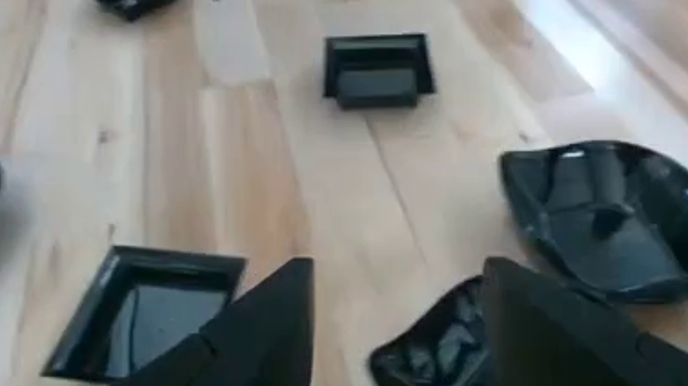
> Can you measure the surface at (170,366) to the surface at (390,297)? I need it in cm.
18.9 cm.
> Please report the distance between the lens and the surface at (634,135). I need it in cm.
31.0 cm.
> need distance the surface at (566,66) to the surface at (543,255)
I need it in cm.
16.0 cm.
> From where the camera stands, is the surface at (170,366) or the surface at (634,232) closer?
The surface at (170,366).
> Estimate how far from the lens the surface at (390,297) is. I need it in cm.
25.0 cm.
